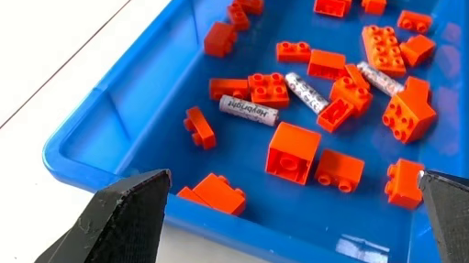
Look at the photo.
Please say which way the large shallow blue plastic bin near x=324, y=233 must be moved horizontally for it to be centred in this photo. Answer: left
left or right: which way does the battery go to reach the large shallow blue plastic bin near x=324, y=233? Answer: right
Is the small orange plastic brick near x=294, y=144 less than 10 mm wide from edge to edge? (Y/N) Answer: N
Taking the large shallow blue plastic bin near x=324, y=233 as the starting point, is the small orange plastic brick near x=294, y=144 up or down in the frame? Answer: up
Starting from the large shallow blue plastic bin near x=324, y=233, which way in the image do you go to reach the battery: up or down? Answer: up
